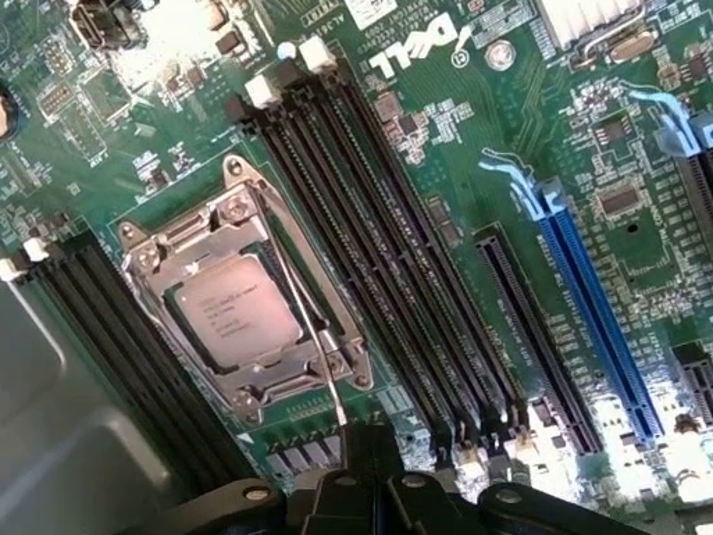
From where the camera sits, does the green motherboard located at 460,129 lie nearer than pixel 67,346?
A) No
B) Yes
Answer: B
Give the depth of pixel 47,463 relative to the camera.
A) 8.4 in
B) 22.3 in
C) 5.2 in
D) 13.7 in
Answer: A
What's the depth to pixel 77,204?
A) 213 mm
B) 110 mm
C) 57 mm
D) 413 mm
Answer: A
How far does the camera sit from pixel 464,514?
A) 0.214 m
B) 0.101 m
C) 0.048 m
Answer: B
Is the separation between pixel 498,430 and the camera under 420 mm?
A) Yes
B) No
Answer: A
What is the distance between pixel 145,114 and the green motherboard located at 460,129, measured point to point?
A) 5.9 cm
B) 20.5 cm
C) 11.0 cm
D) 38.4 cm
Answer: C
